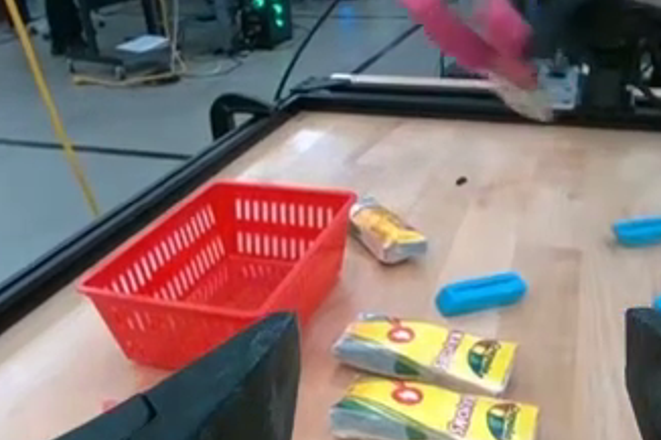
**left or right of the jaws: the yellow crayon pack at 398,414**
Left, as far as I can tell.

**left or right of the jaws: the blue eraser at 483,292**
Right, as far as I can tell.

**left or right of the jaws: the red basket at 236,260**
Left, as far as I can tell.

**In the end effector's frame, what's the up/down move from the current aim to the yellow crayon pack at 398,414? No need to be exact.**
Moving 5 inches down aligns it.

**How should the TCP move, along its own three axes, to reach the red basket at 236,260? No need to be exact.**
Move the gripper 5 inches left, 5 inches down and 13 inches forward.

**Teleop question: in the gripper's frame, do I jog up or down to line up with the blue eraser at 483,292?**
Move down.

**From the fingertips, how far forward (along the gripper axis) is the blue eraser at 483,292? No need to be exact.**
11 inches or so.

